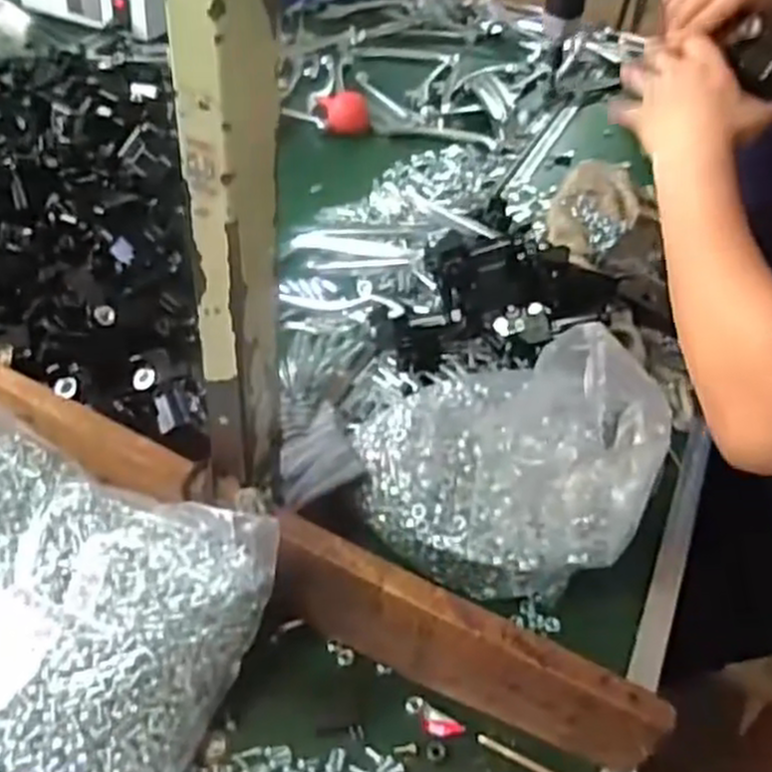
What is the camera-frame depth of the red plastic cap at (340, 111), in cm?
97.2
